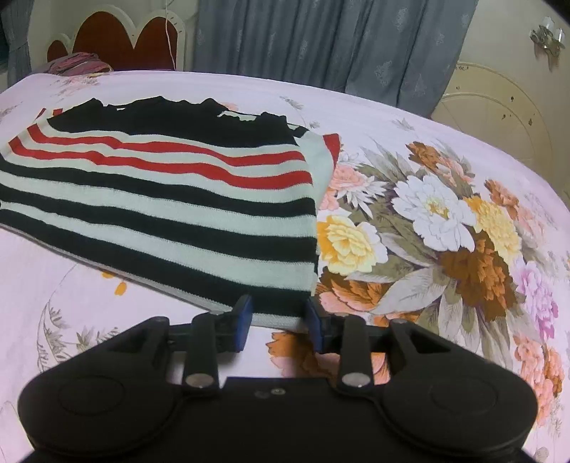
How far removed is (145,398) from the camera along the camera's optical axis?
0.146 ft

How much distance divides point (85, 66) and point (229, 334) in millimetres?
1716

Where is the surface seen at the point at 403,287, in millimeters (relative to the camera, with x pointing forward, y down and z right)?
(187, 37, 97)

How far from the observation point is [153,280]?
0.512ft

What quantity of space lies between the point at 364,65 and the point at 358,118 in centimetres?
113.5

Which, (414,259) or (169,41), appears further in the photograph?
(169,41)

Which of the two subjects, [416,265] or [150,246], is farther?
[416,265]

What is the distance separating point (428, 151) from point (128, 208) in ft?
1.48

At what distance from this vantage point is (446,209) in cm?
27.5

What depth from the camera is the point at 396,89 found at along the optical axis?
124.7cm

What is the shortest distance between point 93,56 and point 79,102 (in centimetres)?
137.3

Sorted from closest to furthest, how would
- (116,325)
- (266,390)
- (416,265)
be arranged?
(266,390) < (116,325) < (416,265)

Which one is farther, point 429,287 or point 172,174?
point 172,174

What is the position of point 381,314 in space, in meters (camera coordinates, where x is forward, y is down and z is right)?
(0.167, 0.051, 0.071)

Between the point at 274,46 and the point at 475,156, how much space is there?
1.30m

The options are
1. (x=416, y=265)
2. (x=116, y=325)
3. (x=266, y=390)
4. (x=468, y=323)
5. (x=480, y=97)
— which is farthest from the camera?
(x=480, y=97)

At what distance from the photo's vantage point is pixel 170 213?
0.19m

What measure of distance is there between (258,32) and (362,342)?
1.64 metres

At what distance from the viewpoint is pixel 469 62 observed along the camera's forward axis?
1.01m

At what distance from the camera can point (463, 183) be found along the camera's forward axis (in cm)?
33.5

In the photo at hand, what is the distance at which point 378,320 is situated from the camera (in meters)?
0.16

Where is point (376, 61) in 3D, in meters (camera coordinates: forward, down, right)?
(1.161, -1.007, 0.552)

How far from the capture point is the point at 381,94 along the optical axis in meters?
1.28
